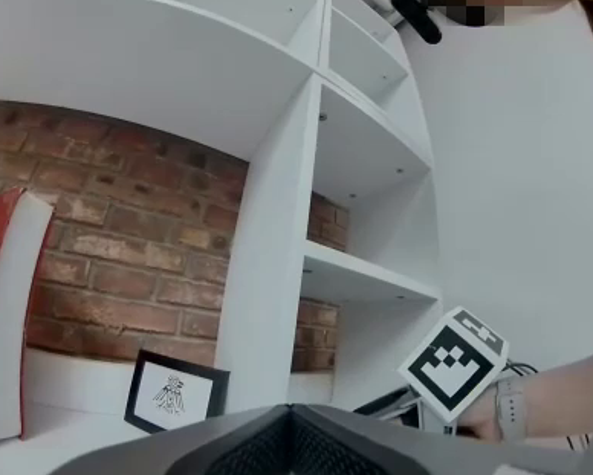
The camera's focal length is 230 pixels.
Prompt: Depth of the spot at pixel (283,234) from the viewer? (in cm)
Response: I'd say 22.7 cm.

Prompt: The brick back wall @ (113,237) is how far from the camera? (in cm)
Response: It's 37.7 cm away.

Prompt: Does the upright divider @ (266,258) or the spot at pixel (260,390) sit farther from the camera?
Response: I think the upright divider @ (266,258).

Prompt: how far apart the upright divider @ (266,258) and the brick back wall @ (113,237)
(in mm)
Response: roughly 338 mm

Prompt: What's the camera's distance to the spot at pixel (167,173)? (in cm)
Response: Somewhere near 46.8 cm.

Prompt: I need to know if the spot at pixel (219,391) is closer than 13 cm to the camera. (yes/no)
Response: no

